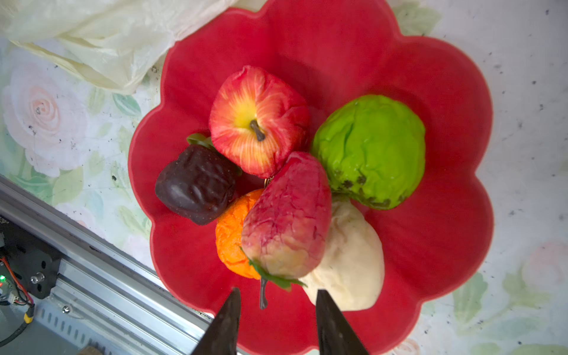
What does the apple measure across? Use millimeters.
59 millimeters.
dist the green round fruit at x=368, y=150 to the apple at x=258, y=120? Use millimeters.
65 millimeters.
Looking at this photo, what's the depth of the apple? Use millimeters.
119 millimeters.
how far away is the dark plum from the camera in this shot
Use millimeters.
137 millimeters.
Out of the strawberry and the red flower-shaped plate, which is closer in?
The strawberry.
